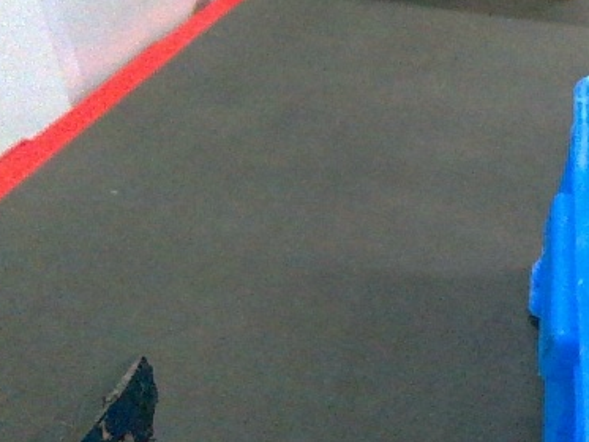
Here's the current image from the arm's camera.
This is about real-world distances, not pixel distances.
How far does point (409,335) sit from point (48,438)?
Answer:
approximately 39.2 centimeters
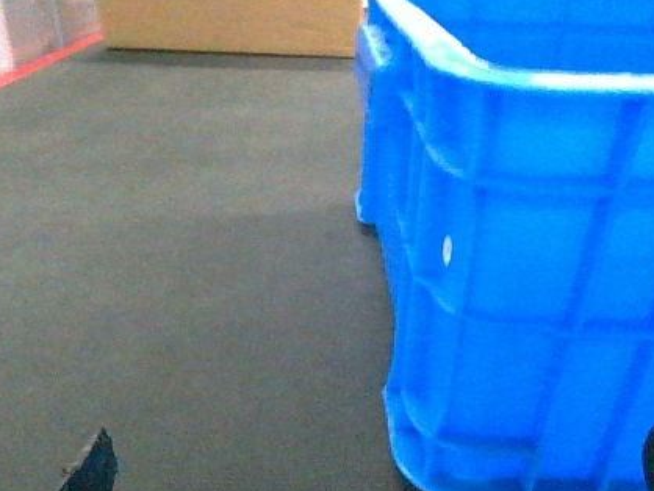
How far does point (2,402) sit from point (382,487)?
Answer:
approximately 18.9 centimeters
